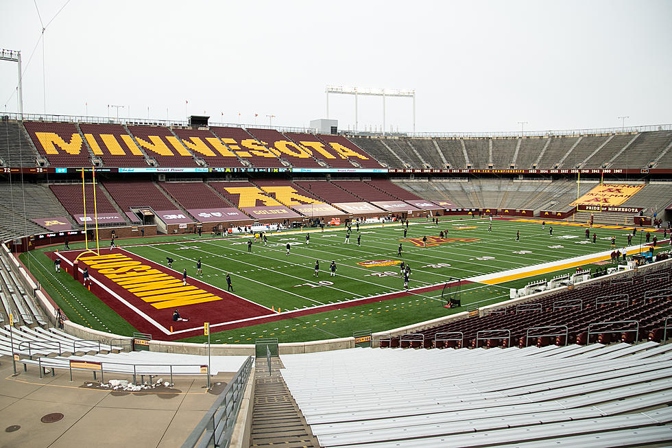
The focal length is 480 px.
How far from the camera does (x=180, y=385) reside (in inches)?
378

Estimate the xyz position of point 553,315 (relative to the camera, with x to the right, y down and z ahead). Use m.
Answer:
(6.99, 2.96, 15.52)

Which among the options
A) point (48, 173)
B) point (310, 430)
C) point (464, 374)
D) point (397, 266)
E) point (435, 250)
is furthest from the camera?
point (48, 173)

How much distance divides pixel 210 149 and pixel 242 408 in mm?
64098

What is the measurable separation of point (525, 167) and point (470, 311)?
6360 centimetres

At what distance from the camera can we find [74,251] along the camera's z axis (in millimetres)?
37812

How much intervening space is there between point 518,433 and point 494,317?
13.4 m

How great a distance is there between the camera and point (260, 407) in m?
8.23

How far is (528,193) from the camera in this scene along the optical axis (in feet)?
236

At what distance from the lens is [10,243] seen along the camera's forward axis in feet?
116

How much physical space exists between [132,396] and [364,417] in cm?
478

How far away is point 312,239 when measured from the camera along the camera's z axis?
4394 cm

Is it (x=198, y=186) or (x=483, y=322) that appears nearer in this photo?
(x=483, y=322)

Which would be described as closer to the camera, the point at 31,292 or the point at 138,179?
the point at 31,292

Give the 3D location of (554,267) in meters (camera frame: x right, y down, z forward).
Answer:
(13.72, 2.76, 30.28)

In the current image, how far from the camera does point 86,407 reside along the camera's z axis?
26.7ft

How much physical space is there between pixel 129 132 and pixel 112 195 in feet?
52.0

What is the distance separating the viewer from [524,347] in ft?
39.4

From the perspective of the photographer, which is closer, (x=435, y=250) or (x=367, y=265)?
(x=367, y=265)

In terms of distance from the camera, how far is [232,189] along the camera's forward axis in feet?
201

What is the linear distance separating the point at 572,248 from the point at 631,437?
3702 cm

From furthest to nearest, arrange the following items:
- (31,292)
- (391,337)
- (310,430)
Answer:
(31,292), (391,337), (310,430)

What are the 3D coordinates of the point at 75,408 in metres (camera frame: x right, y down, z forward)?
(-4.36, 3.09, 8.07)
